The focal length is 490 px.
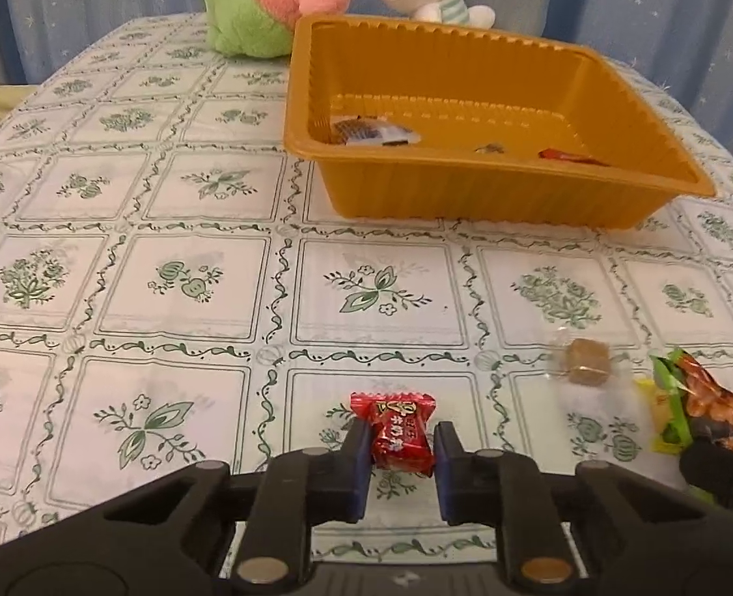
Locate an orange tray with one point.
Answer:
(354,188)

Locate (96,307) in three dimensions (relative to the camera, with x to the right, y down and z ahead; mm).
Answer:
(-140, 4, 223)

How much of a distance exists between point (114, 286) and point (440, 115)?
281 mm

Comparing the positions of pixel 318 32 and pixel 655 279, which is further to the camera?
pixel 318 32

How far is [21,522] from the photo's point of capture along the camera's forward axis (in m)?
0.146

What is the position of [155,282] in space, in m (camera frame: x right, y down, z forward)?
(-0.111, -0.009, 0.238)

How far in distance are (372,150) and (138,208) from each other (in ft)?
0.510

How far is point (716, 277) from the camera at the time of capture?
0.288 meters

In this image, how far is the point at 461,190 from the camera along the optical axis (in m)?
0.263

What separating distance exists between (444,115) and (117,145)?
0.859ft

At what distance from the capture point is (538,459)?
0.190m

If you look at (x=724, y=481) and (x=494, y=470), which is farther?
(x=724, y=481)

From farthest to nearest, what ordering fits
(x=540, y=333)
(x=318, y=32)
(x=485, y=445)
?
(x=318, y=32), (x=540, y=333), (x=485, y=445)

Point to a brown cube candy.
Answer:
(586, 359)

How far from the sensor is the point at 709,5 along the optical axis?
57.7 centimetres

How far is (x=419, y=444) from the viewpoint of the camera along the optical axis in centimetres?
14.3

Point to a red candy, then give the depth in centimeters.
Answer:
(396, 432), 14.7 centimeters

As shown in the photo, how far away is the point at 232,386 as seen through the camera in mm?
203

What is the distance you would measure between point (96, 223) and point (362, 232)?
0.166m

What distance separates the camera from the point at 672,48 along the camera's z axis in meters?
0.654
